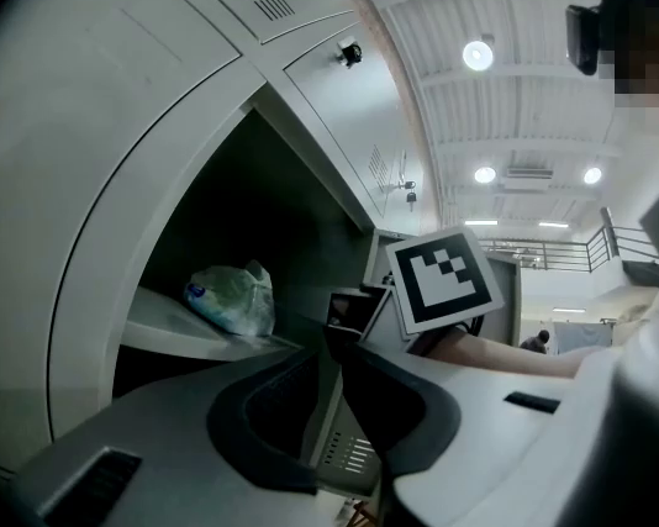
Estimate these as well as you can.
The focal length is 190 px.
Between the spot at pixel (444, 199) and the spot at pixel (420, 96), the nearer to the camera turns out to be the spot at pixel (420, 96).
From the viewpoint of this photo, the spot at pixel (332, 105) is 184 millimetres away.
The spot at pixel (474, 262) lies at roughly 101 millimetres from the camera.
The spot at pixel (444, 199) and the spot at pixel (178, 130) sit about 6203 millimetres from each other.
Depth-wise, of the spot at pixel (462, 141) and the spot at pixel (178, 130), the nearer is the spot at pixel (178, 130).
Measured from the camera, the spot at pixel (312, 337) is 278 millimetres away.
